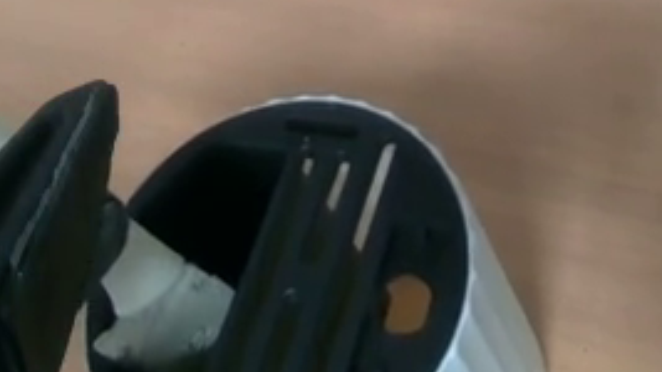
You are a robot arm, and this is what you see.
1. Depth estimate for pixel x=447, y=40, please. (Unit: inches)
21.7 in
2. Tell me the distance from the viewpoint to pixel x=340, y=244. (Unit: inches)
11.2 in
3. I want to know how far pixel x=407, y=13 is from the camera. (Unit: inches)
22.7 in
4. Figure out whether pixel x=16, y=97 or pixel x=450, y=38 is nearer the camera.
Pixel x=450, y=38
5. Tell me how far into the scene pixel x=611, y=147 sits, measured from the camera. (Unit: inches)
18.6 in
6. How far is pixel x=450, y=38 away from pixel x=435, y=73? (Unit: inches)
1.2 in
